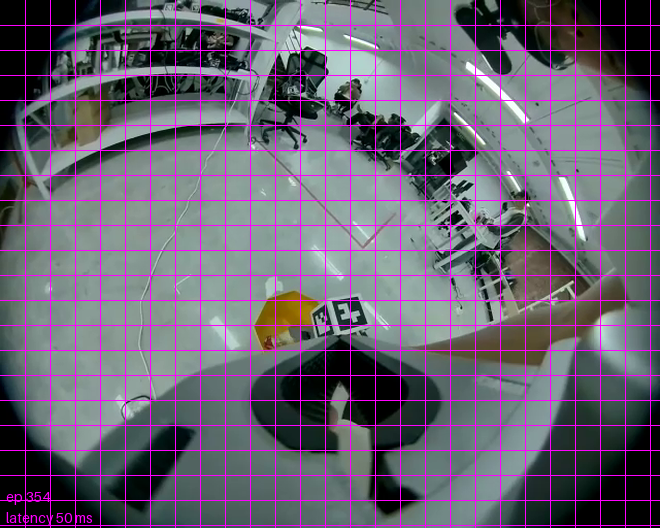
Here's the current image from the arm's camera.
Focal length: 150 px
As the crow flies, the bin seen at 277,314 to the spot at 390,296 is 88.3 centimeters.
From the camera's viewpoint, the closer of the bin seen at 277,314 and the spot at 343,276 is the bin seen at 277,314.
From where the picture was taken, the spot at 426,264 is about 187.4 centimeters away.
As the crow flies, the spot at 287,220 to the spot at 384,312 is 93.2 centimeters.
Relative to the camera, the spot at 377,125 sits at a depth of 256.1 centimeters.
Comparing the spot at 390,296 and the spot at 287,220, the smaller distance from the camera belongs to the spot at 287,220.
